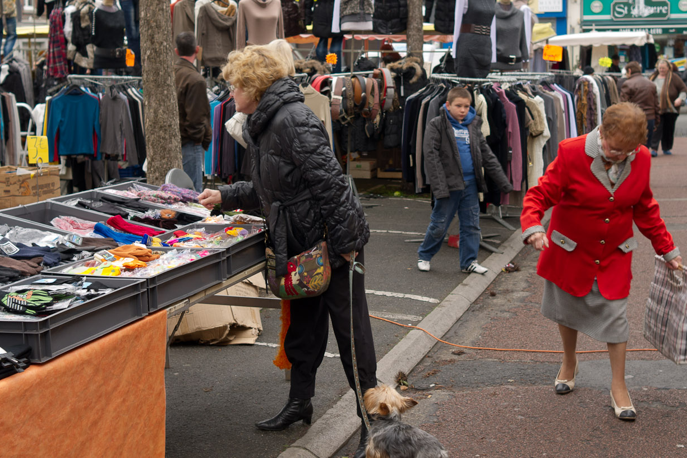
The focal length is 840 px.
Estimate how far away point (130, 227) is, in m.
5.012
